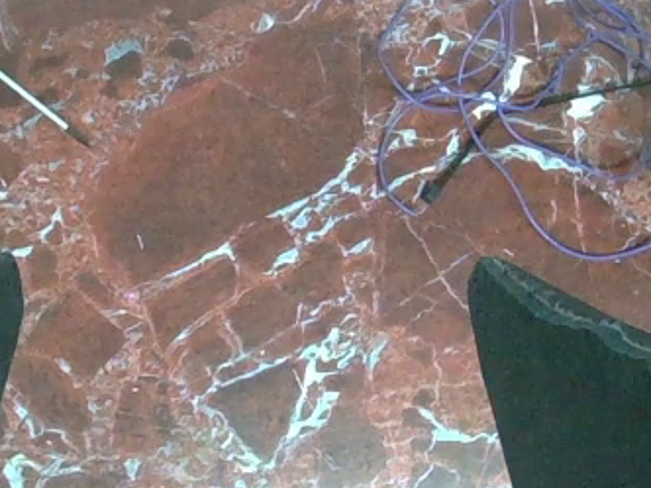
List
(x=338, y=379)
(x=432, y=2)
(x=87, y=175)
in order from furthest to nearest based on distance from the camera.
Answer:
(x=432, y=2)
(x=338, y=379)
(x=87, y=175)

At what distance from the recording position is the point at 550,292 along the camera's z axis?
0.124m

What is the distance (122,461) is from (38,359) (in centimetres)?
5.7

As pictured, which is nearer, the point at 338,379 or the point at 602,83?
the point at 338,379

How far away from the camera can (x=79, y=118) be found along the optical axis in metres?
0.336

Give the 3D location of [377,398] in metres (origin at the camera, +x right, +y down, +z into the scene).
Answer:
(0.023, 0.070, 0.361)

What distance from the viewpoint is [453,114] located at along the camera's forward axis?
37.9 centimetres

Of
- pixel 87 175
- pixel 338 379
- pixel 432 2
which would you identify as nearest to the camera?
pixel 87 175

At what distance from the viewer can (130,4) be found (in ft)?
1.131

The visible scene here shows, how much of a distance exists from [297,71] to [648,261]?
19.8 centimetres

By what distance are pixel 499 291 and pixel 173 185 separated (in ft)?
0.766

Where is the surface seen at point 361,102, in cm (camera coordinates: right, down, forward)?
(1.7, -6.8, 36.9)

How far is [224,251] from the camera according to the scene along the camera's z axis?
34.8cm

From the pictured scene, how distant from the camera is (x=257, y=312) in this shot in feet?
1.149

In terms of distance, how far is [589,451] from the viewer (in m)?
0.103

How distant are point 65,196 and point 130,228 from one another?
0.032 metres

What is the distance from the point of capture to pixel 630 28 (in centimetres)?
40.7

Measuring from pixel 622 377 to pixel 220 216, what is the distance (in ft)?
0.883

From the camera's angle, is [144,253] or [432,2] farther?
[432,2]

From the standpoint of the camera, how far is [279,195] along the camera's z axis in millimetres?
356

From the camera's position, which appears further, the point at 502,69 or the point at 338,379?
the point at 502,69

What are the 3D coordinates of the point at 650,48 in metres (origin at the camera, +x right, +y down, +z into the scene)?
(0.168, -0.103, 0.408)

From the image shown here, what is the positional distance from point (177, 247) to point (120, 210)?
3.1 cm
